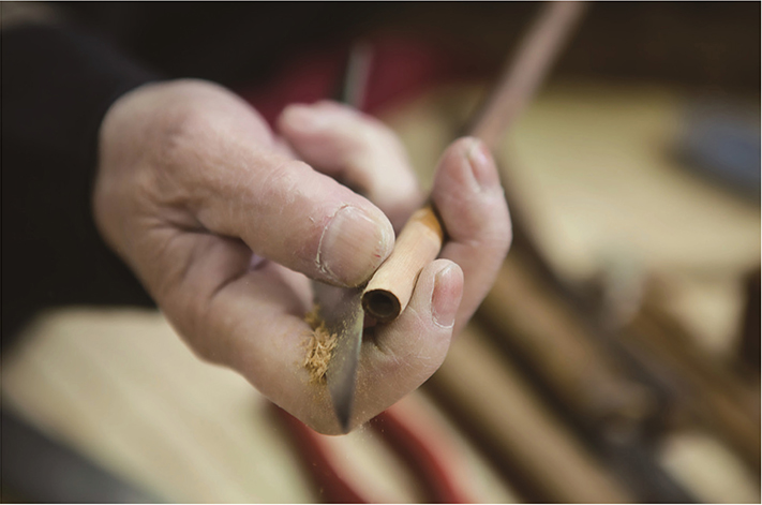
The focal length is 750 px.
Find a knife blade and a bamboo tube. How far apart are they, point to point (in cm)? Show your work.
Knife blade: at (344, 298), depth ≈ 18.2 cm
Bamboo tube: at (404, 266), depth ≈ 17.6 cm
Difference in the image plane ≈ 1.6 cm
Depth difference = 18.2 - 17.6 = 0.6 cm
Distance = √(difference in the image plane² + depth difference²) = √(1.6² + 0.6²) = 1.7 cm
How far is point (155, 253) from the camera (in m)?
0.235
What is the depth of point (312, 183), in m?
0.187
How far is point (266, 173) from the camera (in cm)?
19.5
